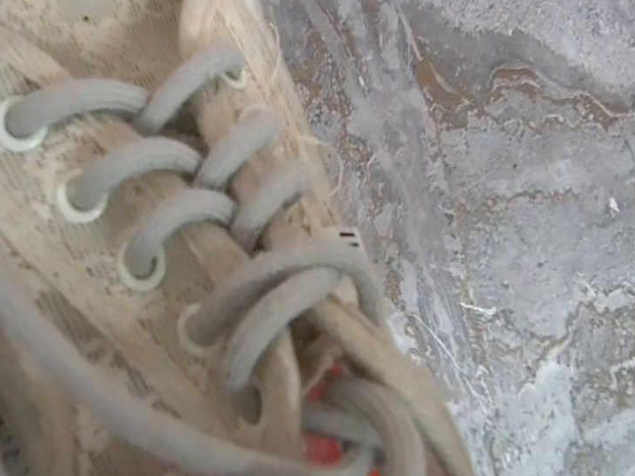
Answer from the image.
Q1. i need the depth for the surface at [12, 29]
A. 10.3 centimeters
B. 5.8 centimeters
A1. A

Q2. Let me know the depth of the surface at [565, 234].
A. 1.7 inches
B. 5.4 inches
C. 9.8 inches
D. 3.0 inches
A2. C

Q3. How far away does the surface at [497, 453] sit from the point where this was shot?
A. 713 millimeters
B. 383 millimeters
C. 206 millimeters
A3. C

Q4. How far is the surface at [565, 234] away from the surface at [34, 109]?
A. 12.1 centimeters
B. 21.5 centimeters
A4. B

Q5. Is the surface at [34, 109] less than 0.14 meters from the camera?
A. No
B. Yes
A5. B

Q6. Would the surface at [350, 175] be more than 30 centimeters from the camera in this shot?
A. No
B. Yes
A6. A

